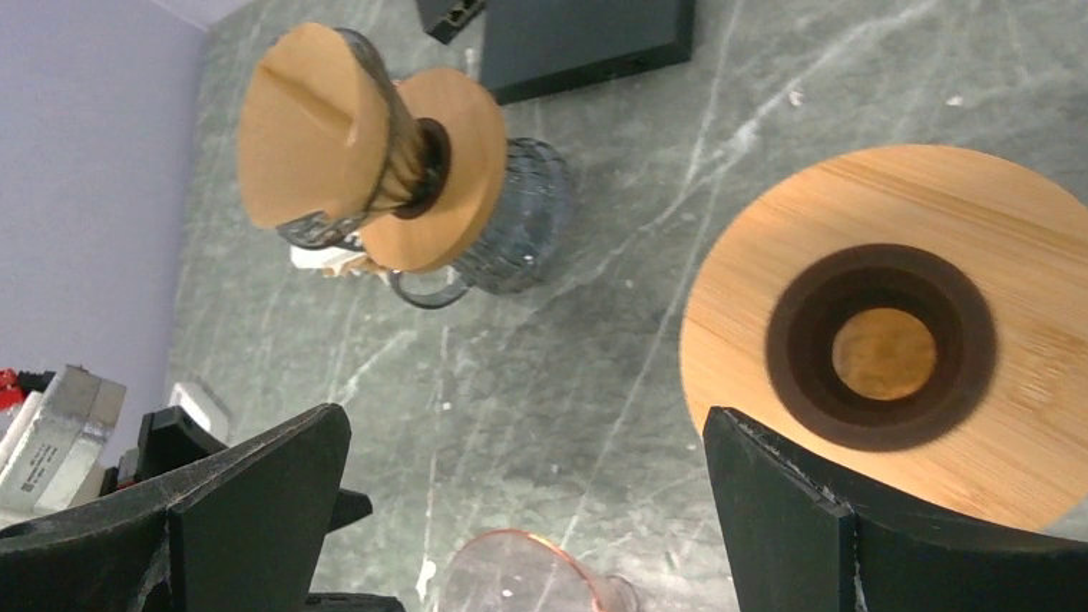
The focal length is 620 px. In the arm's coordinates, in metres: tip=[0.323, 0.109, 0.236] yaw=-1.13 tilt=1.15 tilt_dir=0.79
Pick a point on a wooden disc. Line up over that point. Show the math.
Wooden disc: at (1034, 440)
Where the gripper would land: (802, 430)
Offset right in the picture ≈ 0.097 m
Offset up in the picture ≈ -0.006 m
Picture right, in the arm's axes = (cos(yaw), sin(yaw)) = (cos(-1.13), sin(-1.13)) = (0.427, -0.904)
Picture up, in the arm's axes = (-sin(yaw), cos(yaw)) = (0.904, 0.427)
Move = offset right × picture right + offset up × picture up = 0.097 × (0.427, -0.904) + (-0.006) × (0.904, 0.427) = (0.036, -0.090) m
New position = tip + move = (0.323, 0.109) + (0.036, -0.090) = (0.359, 0.019) m
Length of the move = √(0.036² + (-0.090)²) = 0.097 m
Lined up before moving (within 0.02 m)? 0.097 ≥ 0.02, so no
